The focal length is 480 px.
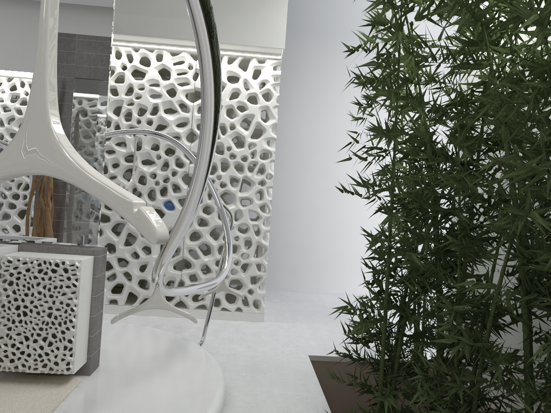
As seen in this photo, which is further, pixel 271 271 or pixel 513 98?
pixel 271 271

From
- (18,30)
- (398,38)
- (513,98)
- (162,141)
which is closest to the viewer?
(513,98)

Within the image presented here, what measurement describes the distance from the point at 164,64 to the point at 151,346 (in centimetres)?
327

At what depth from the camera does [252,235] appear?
563 centimetres

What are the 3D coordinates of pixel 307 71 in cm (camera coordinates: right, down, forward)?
(53, -225, 794)

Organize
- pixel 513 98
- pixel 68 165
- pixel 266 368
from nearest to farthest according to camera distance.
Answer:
pixel 68 165 → pixel 513 98 → pixel 266 368

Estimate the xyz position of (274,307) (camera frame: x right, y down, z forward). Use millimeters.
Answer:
(-18, 1378, 6484)

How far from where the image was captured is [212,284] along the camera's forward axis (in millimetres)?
3445

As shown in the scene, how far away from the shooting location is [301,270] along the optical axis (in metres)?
7.95

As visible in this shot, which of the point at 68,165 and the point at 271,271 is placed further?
the point at 271,271

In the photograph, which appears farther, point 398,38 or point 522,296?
point 398,38

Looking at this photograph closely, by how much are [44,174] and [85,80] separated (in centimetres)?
301

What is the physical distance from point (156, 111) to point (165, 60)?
1.24 m

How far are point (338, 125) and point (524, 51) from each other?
5.32m

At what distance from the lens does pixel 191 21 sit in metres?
1.11

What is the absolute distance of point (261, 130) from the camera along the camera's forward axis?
5949mm

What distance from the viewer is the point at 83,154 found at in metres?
3.31

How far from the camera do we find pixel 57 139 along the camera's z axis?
0.60 m

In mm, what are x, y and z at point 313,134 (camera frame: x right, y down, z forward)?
(641, -1196, 7947)

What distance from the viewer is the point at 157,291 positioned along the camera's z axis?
236 cm

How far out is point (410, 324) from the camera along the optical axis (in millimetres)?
2820

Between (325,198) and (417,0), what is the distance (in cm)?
559

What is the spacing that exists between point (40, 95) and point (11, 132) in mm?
3093
